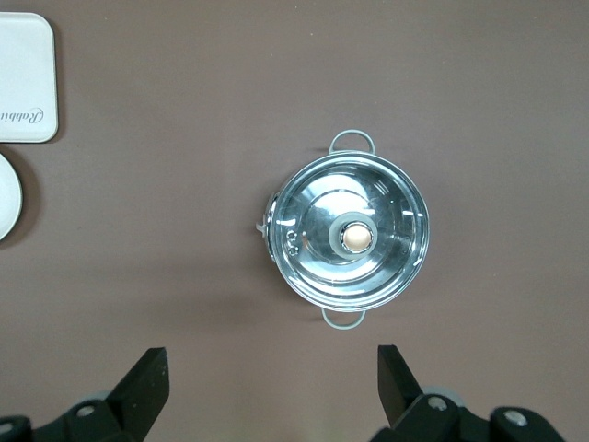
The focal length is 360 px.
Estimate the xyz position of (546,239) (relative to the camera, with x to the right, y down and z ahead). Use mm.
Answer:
(479, 33, 677)

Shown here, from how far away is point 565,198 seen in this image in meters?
0.67

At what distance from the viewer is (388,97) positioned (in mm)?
650

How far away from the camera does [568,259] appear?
681 mm

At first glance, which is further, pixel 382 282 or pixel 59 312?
pixel 59 312

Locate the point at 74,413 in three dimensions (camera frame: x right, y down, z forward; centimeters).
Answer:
(-6.5, 5.5, 10.2)

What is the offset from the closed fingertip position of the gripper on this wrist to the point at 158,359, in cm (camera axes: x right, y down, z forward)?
(-4.4, -0.5, -2.4)

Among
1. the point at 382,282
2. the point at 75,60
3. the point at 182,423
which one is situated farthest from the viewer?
the point at 182,423

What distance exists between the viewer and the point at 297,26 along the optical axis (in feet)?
2.09

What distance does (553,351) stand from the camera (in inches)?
27.26

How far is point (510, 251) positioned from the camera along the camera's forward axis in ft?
2.22

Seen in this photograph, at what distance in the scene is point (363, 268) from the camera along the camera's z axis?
0.61m

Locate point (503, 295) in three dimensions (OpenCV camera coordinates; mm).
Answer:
(400, 140, 682)

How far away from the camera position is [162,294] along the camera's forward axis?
663mm

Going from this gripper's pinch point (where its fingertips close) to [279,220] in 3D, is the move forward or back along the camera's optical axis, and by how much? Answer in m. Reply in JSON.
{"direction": "forward", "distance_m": 0.382}

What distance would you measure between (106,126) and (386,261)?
1.806ft

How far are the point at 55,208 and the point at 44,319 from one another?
210 mm

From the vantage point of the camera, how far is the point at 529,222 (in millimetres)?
674

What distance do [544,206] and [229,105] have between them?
2.038ft

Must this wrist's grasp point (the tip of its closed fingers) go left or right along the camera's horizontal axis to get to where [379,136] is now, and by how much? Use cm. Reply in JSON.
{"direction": "right", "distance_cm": 16.3}

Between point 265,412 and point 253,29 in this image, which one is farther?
point 265,412

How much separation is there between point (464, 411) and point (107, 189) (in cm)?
68.1

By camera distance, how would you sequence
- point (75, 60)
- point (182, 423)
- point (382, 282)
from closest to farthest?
1. point (382, 282)
2. point (75, 60)
3. point (182, 423)

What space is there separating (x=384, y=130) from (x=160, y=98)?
410 millimetres

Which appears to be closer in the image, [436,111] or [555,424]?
[436,111]

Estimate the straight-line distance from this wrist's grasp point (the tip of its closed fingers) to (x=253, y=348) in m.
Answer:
0.55

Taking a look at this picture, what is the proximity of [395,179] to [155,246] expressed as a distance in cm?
44.1
